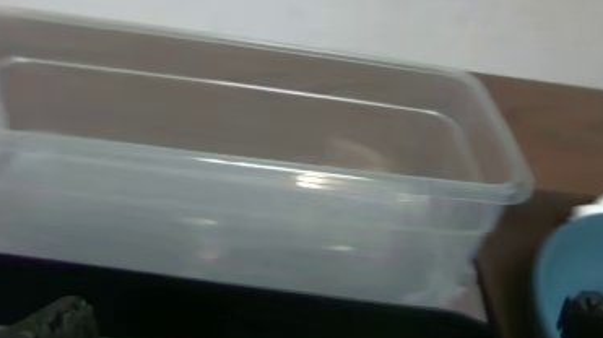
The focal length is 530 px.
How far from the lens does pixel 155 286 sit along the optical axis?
0.851 ft

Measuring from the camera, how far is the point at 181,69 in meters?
0.353

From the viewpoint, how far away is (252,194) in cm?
25.3

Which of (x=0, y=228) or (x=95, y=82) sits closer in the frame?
(x=0, y=228)

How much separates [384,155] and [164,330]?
194 mm

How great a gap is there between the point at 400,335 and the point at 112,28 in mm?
253

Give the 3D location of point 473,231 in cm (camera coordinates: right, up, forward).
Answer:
(8.7, -3.1, 26.5)

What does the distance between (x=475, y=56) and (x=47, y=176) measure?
51.0cm

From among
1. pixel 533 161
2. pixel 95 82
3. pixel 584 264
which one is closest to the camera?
pixel 584 264

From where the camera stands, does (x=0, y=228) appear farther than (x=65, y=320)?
Yes

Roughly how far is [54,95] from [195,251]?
0.547 ft

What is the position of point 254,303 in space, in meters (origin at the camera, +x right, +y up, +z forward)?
(-0.023, -0.065, 0.265)

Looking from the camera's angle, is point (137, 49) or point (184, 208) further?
point (137, 49)

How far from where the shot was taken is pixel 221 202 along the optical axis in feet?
0.843

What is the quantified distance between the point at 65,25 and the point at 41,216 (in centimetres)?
13.4

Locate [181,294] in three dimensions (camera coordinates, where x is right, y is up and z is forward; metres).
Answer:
(-0.058, -0.060, 0.262)

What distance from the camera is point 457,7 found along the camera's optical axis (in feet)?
1.910

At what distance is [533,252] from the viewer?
0.368 meters

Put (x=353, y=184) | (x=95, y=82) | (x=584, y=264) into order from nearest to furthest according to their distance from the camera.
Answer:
(x=353, y=184)
(x=584, y=264)
(x=95, y=82)

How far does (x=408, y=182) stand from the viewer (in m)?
0.245

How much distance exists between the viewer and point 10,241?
0.925 feet

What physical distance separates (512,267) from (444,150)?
0.091m

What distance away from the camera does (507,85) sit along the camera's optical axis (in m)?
0.609
